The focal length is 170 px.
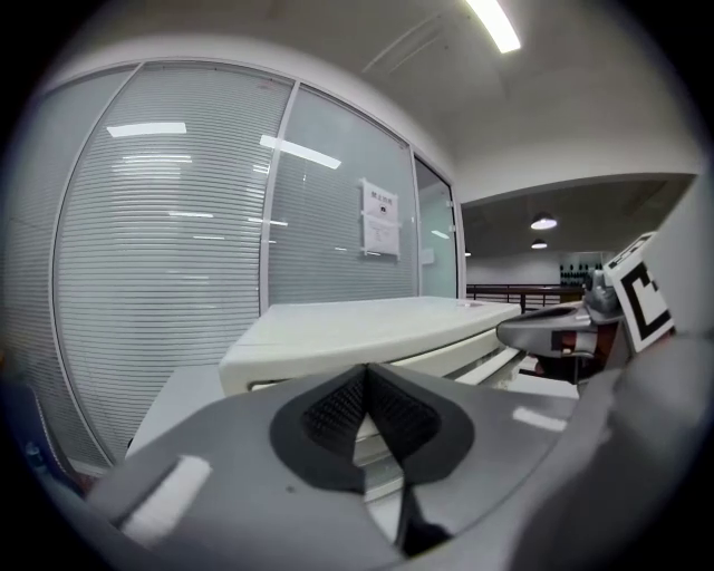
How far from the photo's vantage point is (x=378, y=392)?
9.4cm

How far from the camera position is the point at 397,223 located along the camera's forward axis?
1112 millimetres

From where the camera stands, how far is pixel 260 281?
0.623 meters

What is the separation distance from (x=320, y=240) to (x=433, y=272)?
1199mm

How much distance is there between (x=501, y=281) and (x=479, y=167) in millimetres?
4179

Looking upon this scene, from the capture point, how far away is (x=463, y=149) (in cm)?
174.1

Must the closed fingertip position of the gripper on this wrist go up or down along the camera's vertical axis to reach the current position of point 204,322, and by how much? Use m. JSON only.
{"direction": "down", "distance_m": 0.093}

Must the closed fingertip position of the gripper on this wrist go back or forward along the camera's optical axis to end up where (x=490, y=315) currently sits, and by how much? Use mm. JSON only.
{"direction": "forward", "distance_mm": 68}

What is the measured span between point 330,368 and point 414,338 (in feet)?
0.239

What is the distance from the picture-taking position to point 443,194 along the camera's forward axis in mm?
1729

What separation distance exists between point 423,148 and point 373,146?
2.659 ft

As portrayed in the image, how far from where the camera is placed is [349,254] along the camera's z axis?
898 millimetres

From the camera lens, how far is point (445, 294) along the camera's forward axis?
1754 millimetres

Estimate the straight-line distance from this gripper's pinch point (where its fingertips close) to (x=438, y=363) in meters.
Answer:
0.076

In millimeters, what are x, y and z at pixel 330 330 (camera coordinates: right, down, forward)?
(-25, 42, 148)

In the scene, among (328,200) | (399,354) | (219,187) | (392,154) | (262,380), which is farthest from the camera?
(392,154)

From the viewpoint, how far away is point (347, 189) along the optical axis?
0.883 meters

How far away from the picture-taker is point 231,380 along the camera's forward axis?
0.281 feet

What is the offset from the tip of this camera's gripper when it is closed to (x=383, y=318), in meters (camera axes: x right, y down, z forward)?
(0.021, -0.014, 0.080)

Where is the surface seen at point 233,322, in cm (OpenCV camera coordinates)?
(-49.2, 15.2, 56.9)

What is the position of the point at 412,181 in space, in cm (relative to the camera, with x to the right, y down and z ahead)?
(45.8, -87.5, 125.0)

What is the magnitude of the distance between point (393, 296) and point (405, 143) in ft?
4.459

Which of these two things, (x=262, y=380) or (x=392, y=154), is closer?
(x=262, y=380)

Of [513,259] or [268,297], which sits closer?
[268,297]

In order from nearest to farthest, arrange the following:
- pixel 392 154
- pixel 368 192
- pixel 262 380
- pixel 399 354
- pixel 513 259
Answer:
pixel 262 380 → pixel 399 354 → pixel 368 192 → pixel 392 154 → pixel 513 259

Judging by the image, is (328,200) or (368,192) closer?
(328,200)

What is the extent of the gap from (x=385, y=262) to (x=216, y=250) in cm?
89.1
